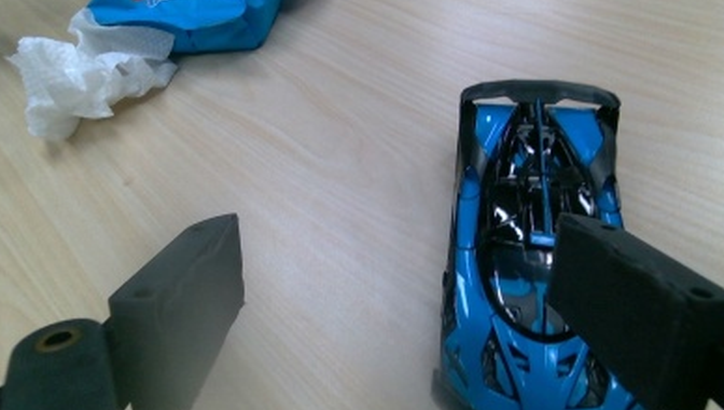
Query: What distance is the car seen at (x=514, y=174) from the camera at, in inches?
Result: The distance from the camera to the car seen at (x=514, y=174) is 6.4 inches.
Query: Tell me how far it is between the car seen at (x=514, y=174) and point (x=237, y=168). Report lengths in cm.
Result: Point (x=237, y=168) lies at a distance from the car seen at (x=514, y=174) of about 14.3 centimetres.
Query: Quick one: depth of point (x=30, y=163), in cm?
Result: Along the camera's viewing axis, point (x=30, y=163) is 24.7 centimetres out.
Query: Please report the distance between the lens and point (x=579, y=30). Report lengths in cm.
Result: The camera is separated from point (x=579, y=30) by 26.1 centimetres.
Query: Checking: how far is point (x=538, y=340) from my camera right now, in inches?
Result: The depth of point (x=538, y=340) is 5.1 inches.
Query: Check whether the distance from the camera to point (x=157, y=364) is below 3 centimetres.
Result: no
